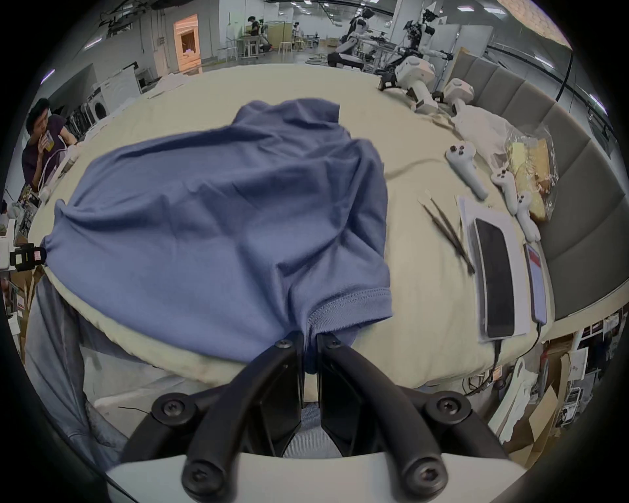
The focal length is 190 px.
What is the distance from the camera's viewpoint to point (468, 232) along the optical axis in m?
0.200

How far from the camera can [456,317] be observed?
15.0cm

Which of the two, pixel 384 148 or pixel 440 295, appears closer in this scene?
pixel 440 295

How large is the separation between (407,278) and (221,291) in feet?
0.542

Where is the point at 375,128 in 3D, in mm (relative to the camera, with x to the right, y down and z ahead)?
(115, -235, 290)

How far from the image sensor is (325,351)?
0.258ft

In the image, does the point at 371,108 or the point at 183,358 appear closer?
the point at 183,358

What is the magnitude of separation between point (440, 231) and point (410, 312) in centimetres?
11.4

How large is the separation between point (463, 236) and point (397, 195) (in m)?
0.109

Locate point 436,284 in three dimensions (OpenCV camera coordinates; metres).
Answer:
(0.126, 0.033, 0.164)

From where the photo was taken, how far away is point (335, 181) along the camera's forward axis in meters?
0.161

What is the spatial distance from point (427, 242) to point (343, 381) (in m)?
0.178

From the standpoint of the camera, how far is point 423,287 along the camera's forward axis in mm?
161

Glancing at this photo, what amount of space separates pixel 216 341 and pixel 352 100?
1.735ft

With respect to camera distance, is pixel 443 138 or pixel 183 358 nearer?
pixel 183 358

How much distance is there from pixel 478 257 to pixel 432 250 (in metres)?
0.080

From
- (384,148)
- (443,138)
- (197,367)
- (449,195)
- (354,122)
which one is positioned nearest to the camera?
(197,367)

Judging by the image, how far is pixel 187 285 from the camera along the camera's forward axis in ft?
0.425

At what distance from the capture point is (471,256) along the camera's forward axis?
18.5 centimetres

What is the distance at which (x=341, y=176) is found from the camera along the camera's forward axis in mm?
161

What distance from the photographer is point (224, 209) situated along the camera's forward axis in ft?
0.502

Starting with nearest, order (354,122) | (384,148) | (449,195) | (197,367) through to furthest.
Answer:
(197,367), (449,195), (384,148), (354,122)

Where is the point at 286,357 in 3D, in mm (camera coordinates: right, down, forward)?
(-13, 47, 74)
